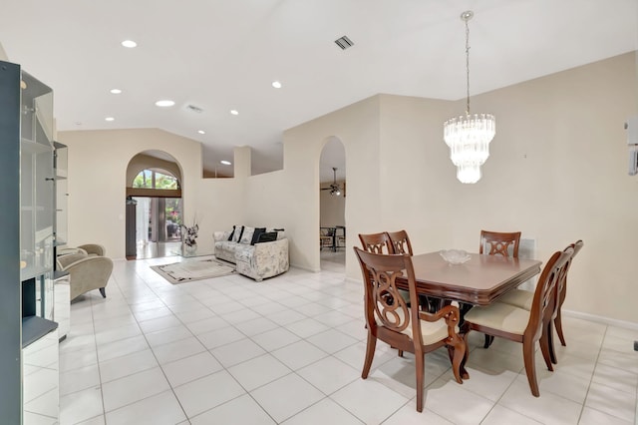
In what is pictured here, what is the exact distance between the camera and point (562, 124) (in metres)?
3.44

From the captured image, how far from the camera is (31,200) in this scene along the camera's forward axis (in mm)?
1749

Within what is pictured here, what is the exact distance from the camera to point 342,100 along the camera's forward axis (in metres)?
4.80

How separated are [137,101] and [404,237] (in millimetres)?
5572

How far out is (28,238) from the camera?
62.4 inches

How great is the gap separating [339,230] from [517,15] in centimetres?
945

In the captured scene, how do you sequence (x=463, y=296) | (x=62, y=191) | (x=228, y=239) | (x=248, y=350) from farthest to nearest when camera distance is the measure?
(x=228, y=239), (x=62, y=191), (x=248, y=350), (x=463, y=296)

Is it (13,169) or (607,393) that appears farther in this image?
(607,393)

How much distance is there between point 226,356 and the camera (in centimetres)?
250

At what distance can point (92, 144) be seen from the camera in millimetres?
6938

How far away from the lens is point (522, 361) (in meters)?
2.37

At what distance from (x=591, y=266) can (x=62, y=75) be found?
7.30m

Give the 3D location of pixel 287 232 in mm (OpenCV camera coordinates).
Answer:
(-721, 469, 6512)

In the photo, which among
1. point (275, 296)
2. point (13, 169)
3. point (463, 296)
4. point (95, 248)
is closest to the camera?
point (13, 169)

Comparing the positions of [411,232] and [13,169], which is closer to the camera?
[13,169]

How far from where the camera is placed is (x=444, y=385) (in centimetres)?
205

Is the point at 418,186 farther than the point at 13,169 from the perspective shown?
Yes

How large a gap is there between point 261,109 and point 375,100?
7.57 ft

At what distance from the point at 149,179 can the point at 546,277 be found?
13.0 metres

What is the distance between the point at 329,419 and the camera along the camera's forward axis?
172 cm

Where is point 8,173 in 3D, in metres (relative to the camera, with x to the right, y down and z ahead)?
(-1.43, -0.18, 1.30)

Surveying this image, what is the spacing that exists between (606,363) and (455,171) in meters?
2.85

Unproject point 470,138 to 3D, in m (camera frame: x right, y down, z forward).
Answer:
(1.49, -0.73, 2.80)
